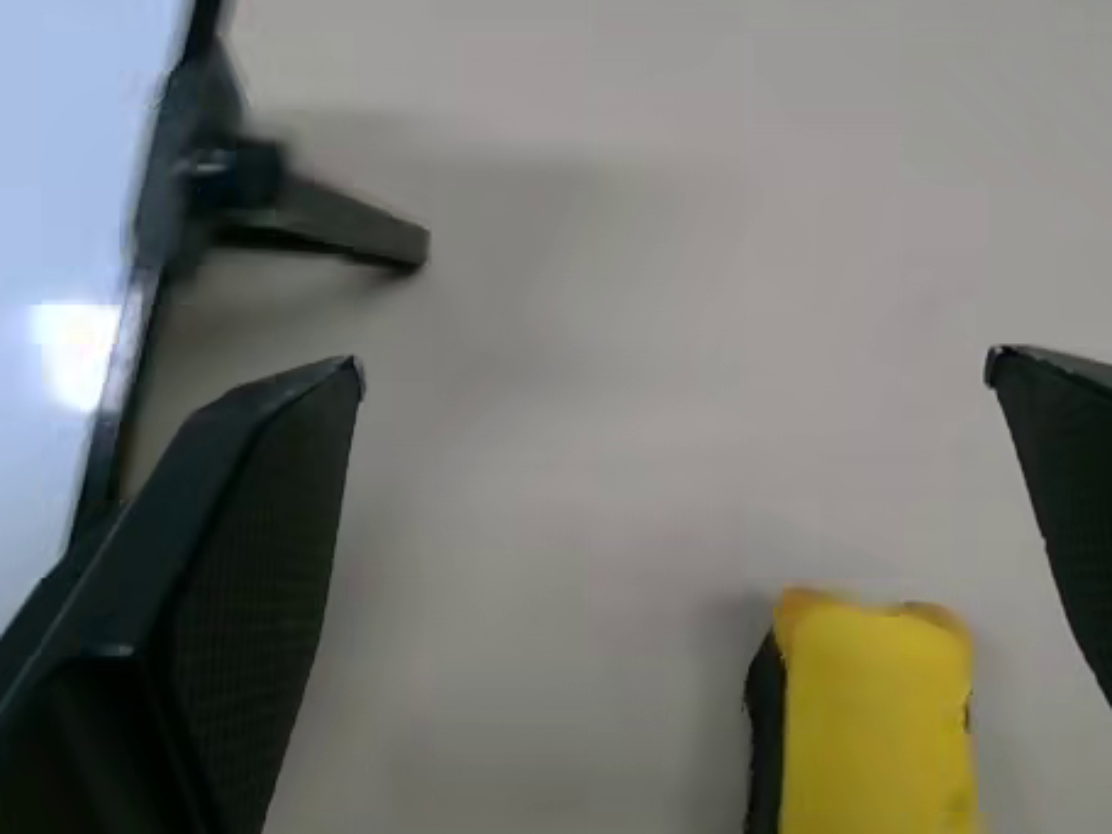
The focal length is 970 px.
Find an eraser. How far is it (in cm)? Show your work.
Location: (871, 732)
Edge pixels: (749, 738), (969, 738)
Apparent size = 969 − 749 = 220 px
Real size ≈ 3.8 cm
Depth = focal length × real size / apparent size = 970 × 3.8 / 220 = 16.8 cm
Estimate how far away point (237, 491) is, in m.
0.070
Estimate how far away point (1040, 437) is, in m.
0.094
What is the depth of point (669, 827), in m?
0.180
